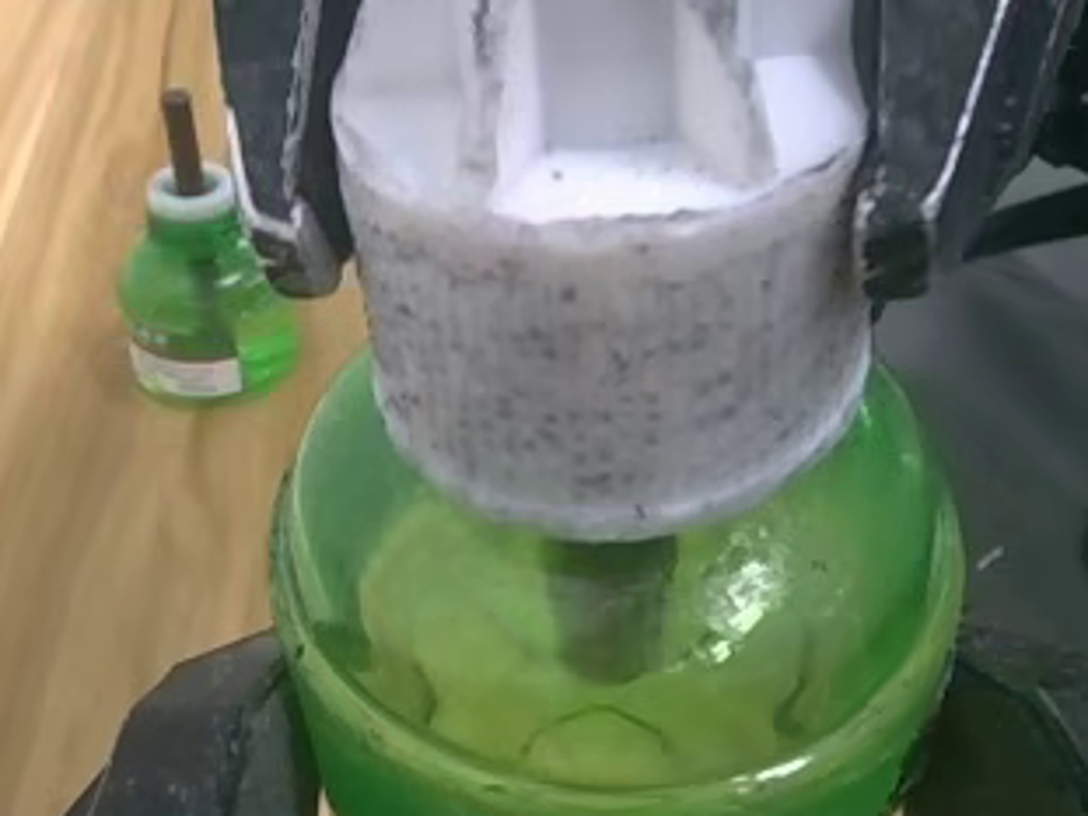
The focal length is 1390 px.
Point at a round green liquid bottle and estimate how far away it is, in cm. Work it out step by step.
Pixel: (613, 761)
Edges: (295, 670), (939, 688)
Span in pixels = √((939 - 295)² + (688 - 670)²) = 644 px
Actual span ≈ 3.7 cm
Distance = focal length × actual span / span in pixels = 1390 × 3.7 / 644 = 8.0 cm
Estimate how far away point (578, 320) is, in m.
0.058
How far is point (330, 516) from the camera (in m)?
0.078
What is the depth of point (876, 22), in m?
0.062
